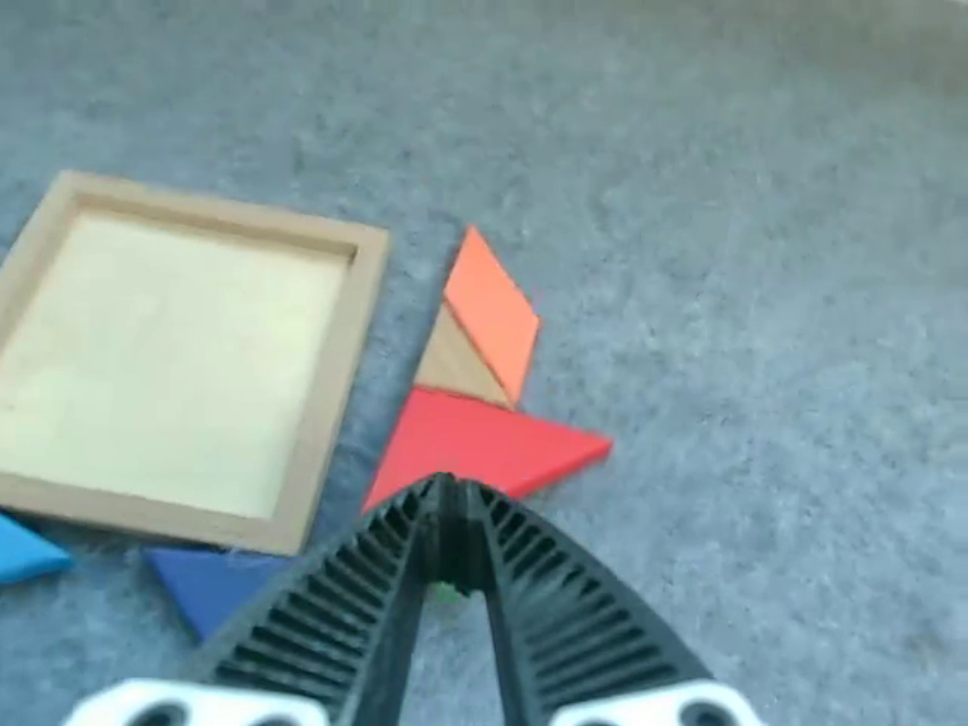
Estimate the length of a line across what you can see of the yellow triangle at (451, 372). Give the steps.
Actual size ≈ 2.0 cm
Edge pixels: (431, 386), (479, 354)
Apparent size = √((479 − 431)² + (386 − 354)²) = 58 px
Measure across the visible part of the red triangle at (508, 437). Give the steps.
Actual size ≈ 6.3 cm
Edge pixels: (387, 447), (585, 432)
Apparent size = √((585 − 387)² + (447 − 432)²) = 199 px
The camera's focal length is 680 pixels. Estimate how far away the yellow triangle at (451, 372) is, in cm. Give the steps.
Depth = focal length × actual size / apparent size = 680 × 2.0 / 58 = 23.4 cm
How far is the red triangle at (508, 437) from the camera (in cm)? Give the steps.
Depth = focal length × actual size / apparent size = 680 × 6.3 / 199 = 21.5 cm
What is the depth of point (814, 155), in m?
0.307
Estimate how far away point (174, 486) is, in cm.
20.3
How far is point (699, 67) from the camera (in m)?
0.328
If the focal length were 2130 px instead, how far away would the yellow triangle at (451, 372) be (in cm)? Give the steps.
Depth = focal length × actual size / apparent size = 2130 × 2.0 / 58 = 73.4 cm
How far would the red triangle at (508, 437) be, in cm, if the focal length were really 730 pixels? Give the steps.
Depth = focal length × actual size / apparent size = 730 × 6.3 / 199 = 23.1 cm
